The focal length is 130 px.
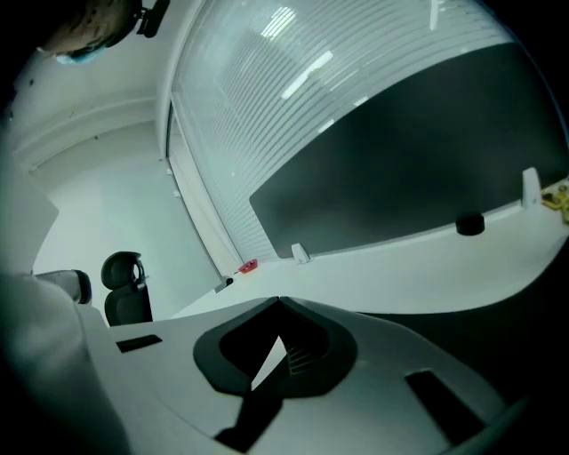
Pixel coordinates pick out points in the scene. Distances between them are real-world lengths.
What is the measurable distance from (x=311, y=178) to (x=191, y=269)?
157.4cm

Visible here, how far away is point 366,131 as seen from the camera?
6.81 inches

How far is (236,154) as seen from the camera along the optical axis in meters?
0.456

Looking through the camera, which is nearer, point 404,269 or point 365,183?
point 404,269

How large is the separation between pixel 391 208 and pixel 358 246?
106 mm

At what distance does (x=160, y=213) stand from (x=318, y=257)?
170.5 centimetres

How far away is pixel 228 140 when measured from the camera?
458 millimetres

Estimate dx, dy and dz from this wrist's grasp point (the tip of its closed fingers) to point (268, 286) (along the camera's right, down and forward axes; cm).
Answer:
(-3.3, 11.3, 25.2)

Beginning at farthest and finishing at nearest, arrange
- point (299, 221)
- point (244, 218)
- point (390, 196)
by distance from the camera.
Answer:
point (244, 218)
point (299, 221)
point (390, 196)

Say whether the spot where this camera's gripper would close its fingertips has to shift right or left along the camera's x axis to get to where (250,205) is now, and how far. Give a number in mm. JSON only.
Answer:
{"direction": "left", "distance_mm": 117}

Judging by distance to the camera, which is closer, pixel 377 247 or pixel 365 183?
pixel 365 183

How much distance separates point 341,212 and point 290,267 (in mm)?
237

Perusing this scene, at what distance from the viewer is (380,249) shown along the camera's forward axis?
0.239 meters

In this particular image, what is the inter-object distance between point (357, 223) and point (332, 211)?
0.194 feet

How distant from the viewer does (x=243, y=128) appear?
38.6 centimetres

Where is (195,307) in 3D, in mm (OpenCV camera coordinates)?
(-341, 315, 427)

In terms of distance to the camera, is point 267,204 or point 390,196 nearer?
point 390,196

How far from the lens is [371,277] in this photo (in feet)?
0.641

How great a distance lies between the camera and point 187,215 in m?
1.389

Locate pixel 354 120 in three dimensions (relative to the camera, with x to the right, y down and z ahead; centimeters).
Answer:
(12.2, -18.2, 17.6)

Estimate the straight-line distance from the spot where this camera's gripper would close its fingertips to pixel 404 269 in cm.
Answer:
20.7

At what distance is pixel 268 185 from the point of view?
0.363m

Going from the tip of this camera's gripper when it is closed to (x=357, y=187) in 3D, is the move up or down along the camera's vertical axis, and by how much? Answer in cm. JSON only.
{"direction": "up", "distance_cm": 12.8}

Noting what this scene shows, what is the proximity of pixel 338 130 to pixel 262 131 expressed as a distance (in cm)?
24.2

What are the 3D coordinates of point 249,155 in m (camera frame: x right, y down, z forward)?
(-0.111, -0.243, 0.417)

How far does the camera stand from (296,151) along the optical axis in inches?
12.23

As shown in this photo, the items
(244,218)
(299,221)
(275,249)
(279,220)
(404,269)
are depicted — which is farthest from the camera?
(244,218)
